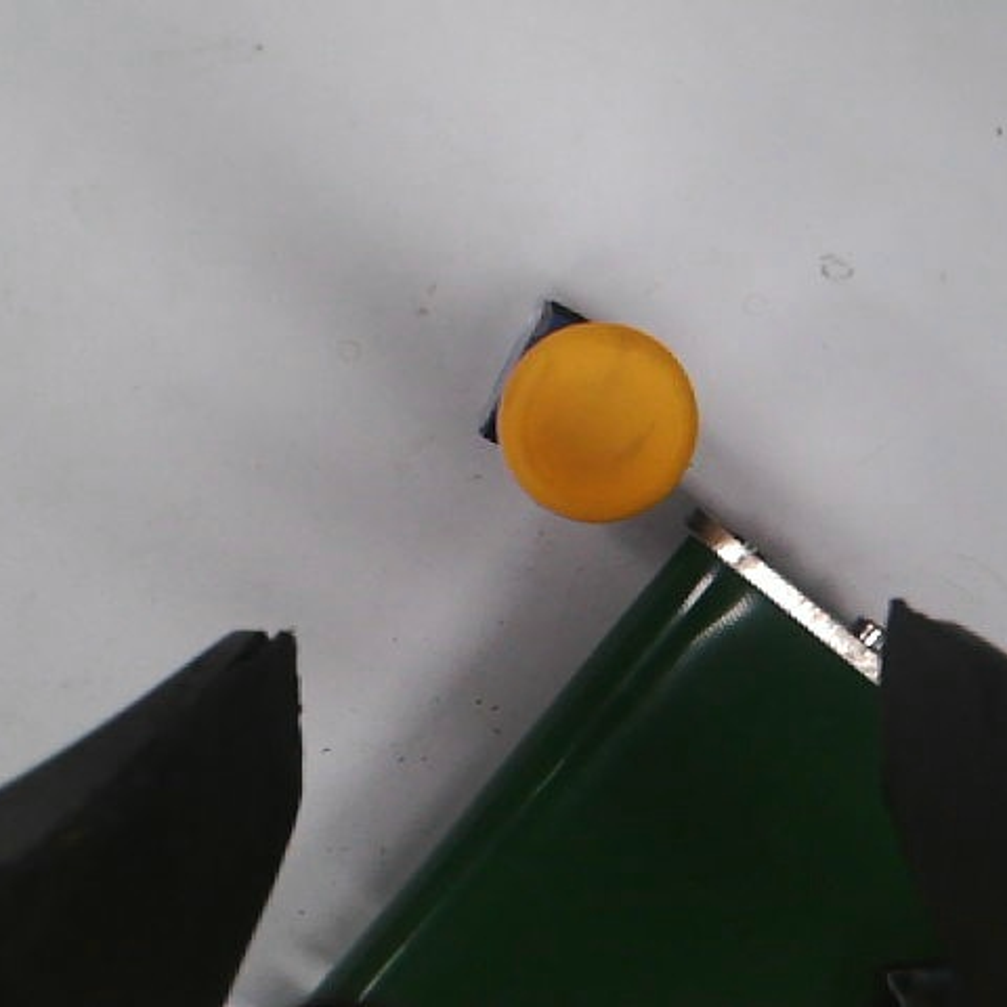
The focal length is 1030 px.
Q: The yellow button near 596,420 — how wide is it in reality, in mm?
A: 40 mm
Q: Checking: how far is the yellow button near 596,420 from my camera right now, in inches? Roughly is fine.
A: 8 in
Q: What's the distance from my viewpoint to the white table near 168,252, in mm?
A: 247 mm
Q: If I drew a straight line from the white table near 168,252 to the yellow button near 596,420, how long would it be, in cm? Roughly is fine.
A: 12 cm
